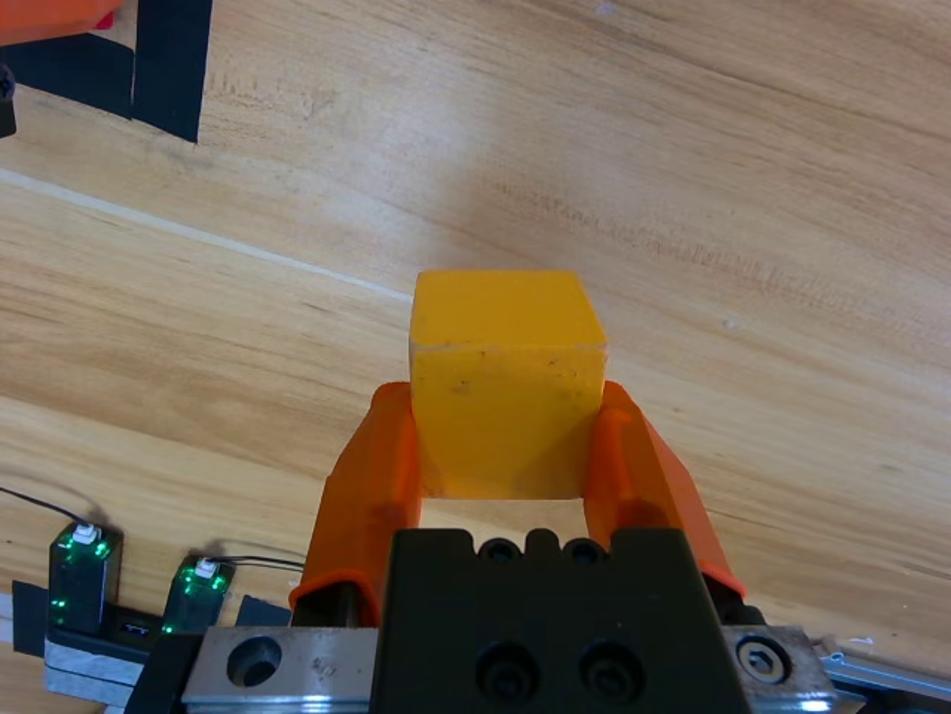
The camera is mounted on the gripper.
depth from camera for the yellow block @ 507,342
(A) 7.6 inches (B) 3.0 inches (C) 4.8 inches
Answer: C
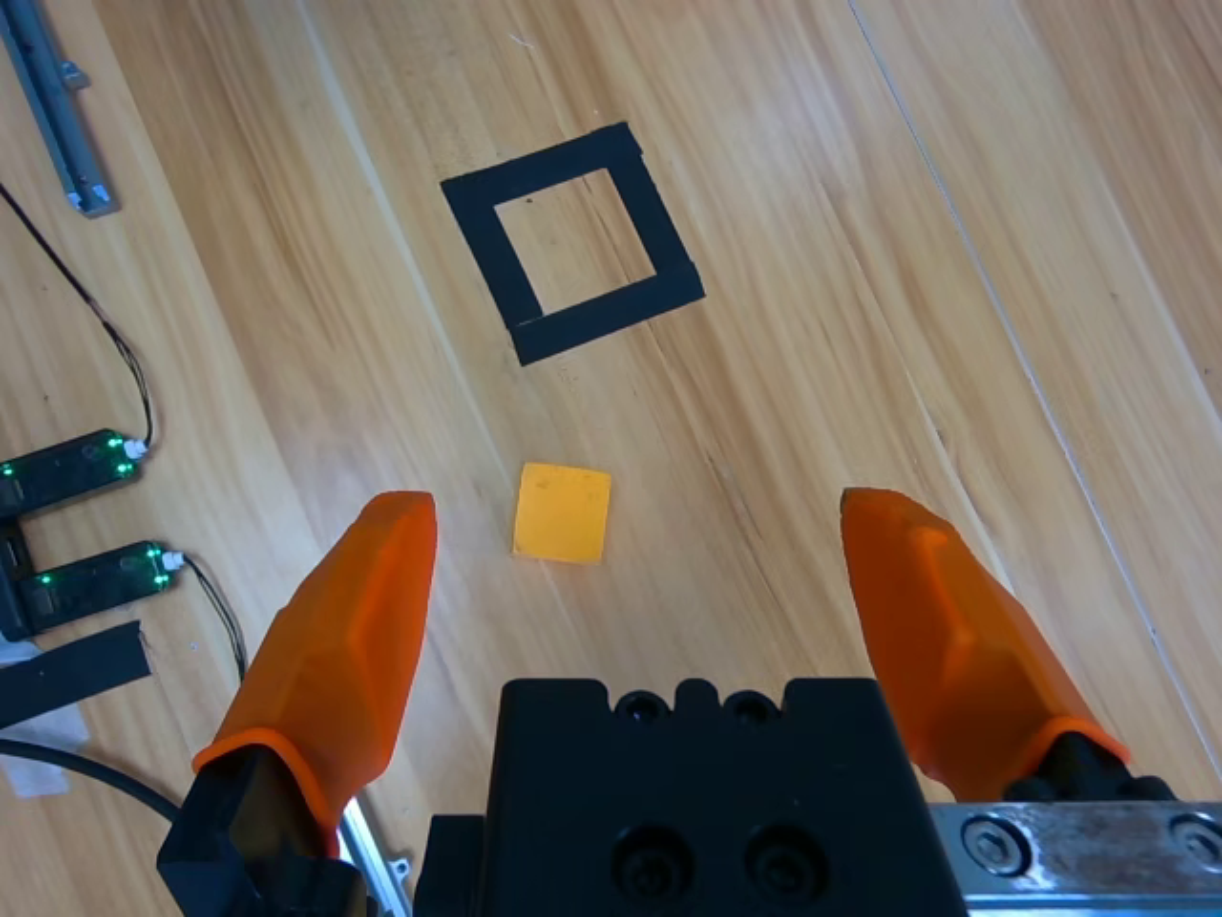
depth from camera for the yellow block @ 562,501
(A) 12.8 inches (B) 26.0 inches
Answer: A
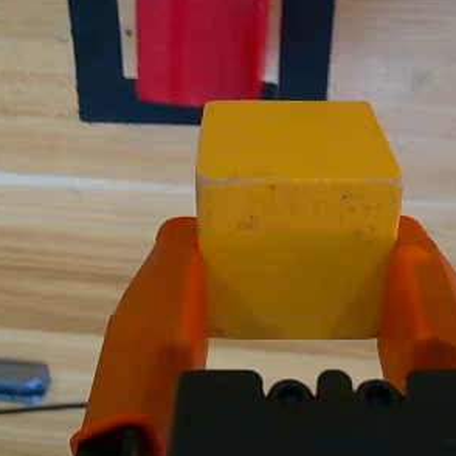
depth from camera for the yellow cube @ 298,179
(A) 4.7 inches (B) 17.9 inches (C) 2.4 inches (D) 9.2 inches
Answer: A
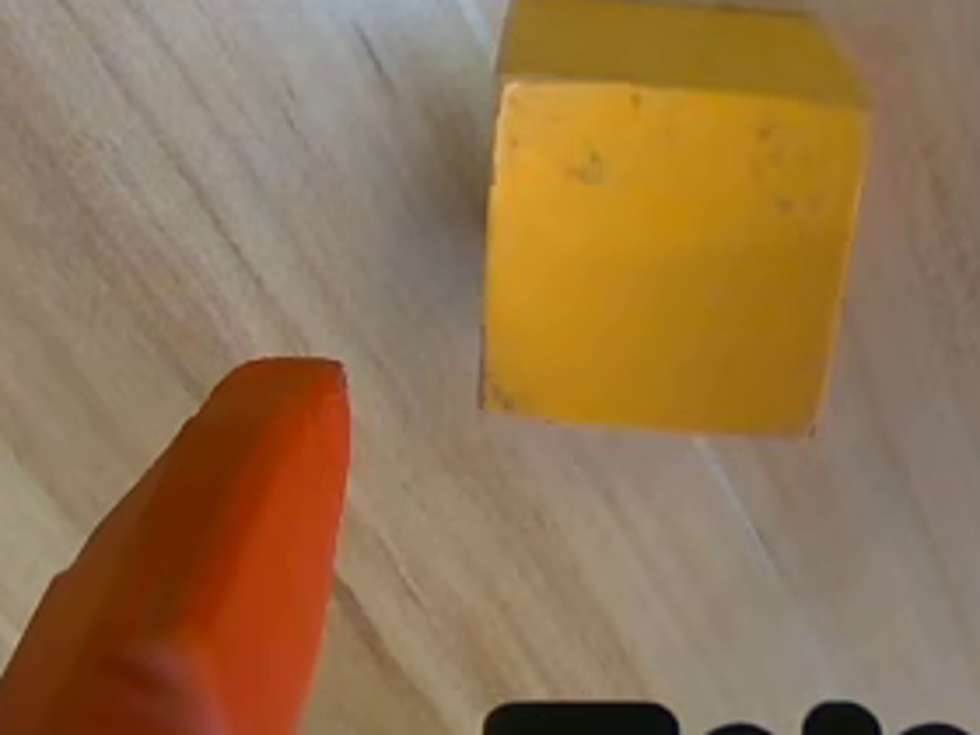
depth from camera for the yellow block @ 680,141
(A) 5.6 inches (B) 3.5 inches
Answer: A
